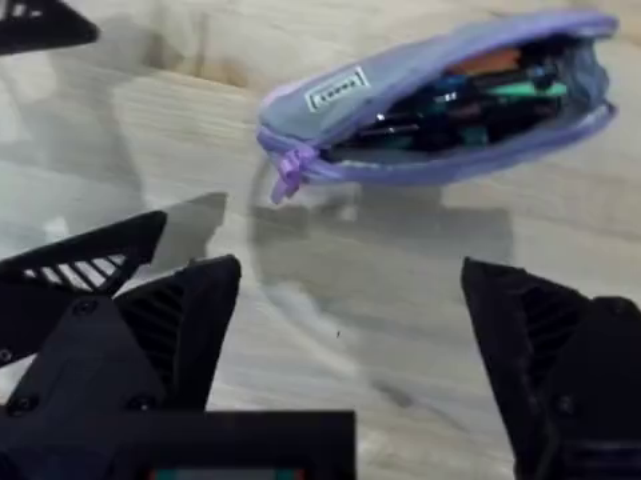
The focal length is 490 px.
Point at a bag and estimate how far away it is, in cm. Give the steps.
Pixel: (450, 99)
Endpoints: (264, 148), (602, 70)
Size in the image = √((602 - 264)² + (148 - 70)²) = 347 px
Actual size ≈ 21.4 cm
Depth = focal length · actual size / size in the image = 490 · 21.4 / 347 = 30.2 cm
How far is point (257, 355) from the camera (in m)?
0.39
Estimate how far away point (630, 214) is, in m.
0.37
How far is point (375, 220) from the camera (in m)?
0.37
